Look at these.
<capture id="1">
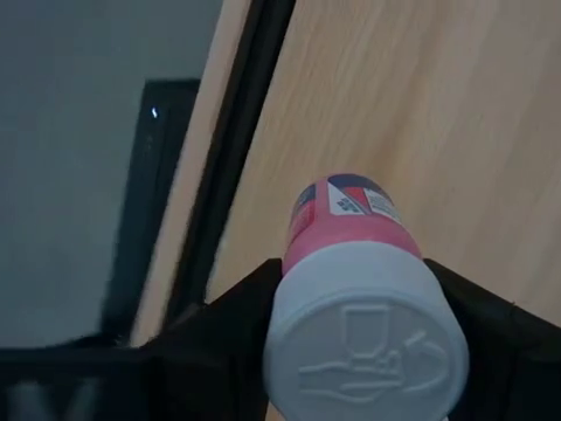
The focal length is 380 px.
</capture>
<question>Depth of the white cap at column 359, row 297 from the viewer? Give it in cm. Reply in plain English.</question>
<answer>Close to 6.0 centimetres.</answer>
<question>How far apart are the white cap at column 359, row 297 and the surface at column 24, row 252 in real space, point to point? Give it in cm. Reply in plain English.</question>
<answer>Just about 142.0 centimetres.</answer>
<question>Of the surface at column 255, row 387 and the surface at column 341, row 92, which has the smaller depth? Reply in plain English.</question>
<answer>I'd say the surface at column 255, row 387.</answer>
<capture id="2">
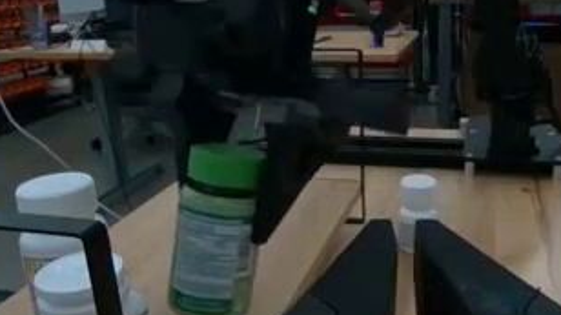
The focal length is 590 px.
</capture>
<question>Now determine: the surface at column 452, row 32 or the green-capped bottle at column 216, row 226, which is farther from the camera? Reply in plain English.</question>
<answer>Probably the surface at column 452, row 32.</answer>
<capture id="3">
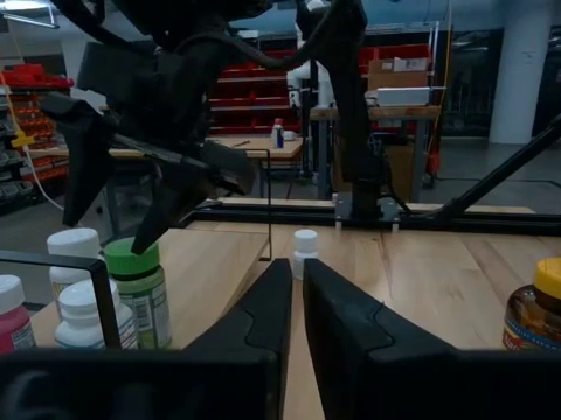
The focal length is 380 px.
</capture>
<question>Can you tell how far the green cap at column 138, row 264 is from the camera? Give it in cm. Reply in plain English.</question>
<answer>Depth: 32.1 centimetres.</answer>
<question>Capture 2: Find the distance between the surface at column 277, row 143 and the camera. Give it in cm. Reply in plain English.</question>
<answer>Estimated at 31.7 centimetres.</answer>
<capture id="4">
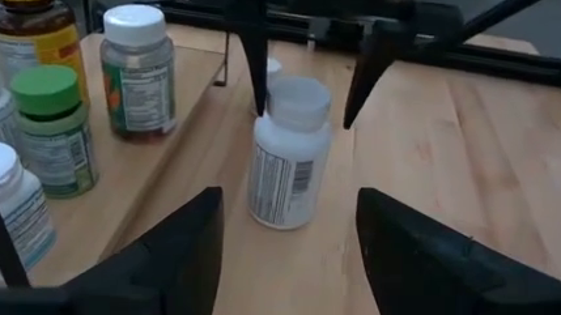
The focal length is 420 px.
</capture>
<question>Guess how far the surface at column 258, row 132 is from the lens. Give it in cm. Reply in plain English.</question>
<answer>The depth is 33.7 centimetres.</answer>
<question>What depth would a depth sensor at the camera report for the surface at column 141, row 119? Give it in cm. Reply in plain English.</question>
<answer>Roughly 38.1 centimetres.</answer>
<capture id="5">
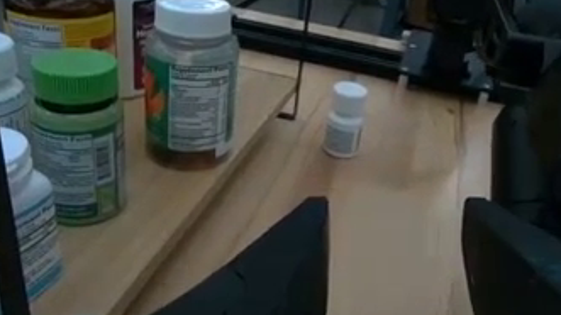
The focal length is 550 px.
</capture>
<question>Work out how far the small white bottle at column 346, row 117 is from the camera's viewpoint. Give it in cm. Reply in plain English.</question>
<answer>52.1 centimetres from the camera.</answer>
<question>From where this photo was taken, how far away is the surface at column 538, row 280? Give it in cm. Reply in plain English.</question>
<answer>It's roughly 7.0 centimetres from the lens.</answer>
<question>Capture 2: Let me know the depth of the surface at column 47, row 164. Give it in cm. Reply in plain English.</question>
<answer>Close to 365.3 centimetres.</answer>
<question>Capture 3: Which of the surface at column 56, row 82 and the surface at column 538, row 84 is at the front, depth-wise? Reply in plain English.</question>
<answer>Going with the surface at column 56, row 82.</answer>
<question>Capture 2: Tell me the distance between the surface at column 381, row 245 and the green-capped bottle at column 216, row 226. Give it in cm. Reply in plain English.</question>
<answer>My estimate is 24.6 centimetres.</answer>
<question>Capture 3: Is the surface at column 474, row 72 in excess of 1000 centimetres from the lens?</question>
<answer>no</answer>
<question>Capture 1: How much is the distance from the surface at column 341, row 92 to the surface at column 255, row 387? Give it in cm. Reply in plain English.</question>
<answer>~13.4 centimetres</answer>
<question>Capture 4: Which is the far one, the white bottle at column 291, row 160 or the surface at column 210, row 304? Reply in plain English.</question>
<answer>The more distant is the white bottle at column 291, row 160.</answer>
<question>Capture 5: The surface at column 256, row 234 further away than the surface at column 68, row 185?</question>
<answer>yes</answer>
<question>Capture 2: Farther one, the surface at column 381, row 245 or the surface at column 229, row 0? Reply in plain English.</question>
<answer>The surface at column 229, row 0.</answer>
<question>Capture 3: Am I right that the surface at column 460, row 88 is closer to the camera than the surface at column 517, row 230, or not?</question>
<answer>no</answer>
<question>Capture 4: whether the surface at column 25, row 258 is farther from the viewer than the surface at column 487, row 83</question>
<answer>no</answer>
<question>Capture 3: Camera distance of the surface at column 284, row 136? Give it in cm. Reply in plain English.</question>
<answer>The surface at column 284, row 136 sits about 260.0 centimetres away.</answer>
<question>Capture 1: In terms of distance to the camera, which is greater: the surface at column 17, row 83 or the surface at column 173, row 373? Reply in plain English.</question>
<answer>Farther: the surface at column 17, row 83</answer>
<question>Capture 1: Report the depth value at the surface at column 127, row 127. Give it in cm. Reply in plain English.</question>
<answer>The surface at column 127, row 127 sits about 110.5 centimetres away.</answer>
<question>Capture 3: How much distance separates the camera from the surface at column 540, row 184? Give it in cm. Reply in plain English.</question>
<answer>About 385.9 centimetres.</answer>
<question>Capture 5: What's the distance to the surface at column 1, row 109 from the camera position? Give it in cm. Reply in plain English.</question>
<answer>Close to 34.2 centimetres.</answer>
